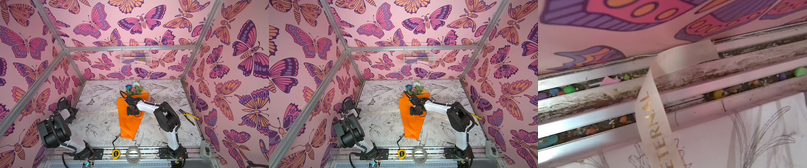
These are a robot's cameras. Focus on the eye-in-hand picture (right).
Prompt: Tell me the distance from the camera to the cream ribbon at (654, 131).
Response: 12.1 centimeters

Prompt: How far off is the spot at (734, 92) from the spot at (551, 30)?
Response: 16.3 centimeters

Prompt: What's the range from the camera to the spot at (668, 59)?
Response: 16.8 centimeters

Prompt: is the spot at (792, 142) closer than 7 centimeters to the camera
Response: no

